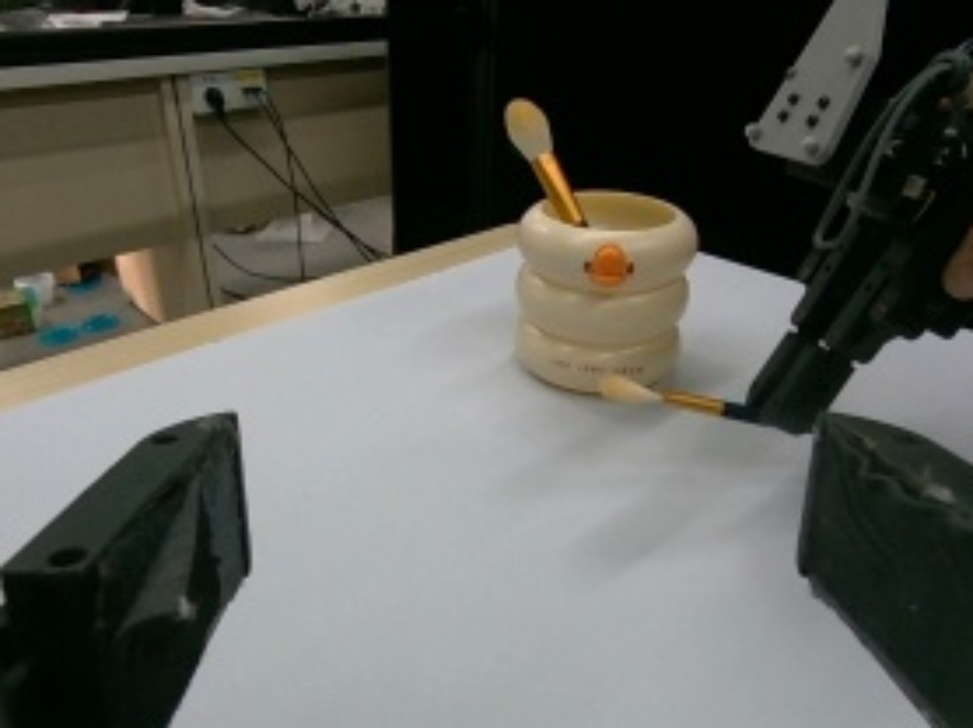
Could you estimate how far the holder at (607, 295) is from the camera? approx. 410 mm
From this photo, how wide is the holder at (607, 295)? approx. 97 mm
